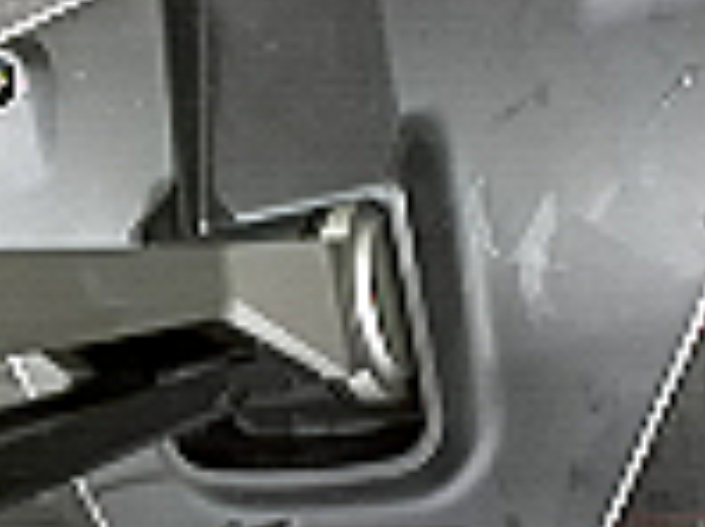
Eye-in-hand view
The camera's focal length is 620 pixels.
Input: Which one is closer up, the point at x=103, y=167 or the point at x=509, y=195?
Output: the point at x=509, y=195
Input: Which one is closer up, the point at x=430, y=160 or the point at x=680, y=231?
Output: the point at x=680, y=231
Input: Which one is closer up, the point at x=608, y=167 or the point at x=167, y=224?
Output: the point at x=608, y=167
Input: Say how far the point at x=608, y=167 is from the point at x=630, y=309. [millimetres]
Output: 88 mm
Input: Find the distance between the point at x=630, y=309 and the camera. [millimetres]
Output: 360 mm
